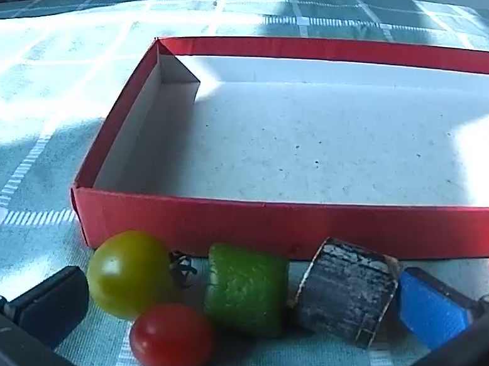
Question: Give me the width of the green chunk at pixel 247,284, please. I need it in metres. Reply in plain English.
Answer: The real width of the green chunk at pixel 247,284 is roughly 0.027m.

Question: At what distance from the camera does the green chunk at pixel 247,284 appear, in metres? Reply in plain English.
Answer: The depth of the green chunk at pixel 247,284 is 0.153m.

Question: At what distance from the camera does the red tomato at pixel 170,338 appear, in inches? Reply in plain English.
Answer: From the lens, the red tomato at pixel 170,338 is about 5.5in away.

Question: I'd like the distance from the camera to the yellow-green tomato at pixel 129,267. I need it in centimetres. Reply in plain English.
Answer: The range from the camera to the yellow-green tomato at pixel 129,267 is 15.5cm.

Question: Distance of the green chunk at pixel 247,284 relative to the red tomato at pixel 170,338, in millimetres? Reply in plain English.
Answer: The segment joining the red tomato at pixel 170,338 and the green chunk at pixel 247,284 has a length of 32mm.

